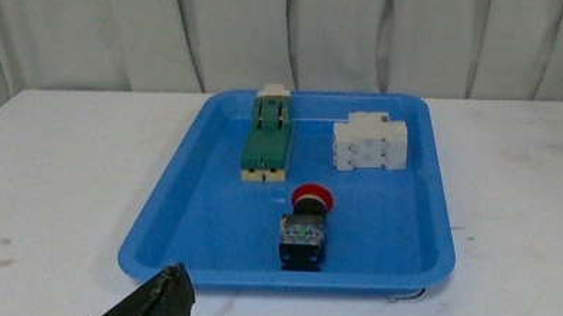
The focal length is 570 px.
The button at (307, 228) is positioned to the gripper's left.
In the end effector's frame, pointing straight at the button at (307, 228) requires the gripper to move down.
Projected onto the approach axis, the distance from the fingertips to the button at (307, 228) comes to 30cm.
